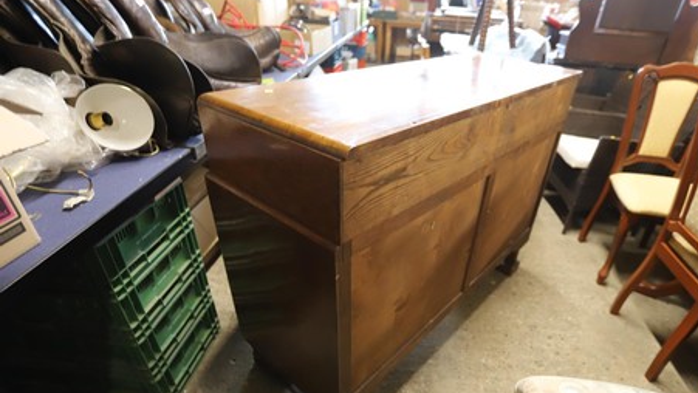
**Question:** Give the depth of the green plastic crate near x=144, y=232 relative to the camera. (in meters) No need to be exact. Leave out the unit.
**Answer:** 1.4

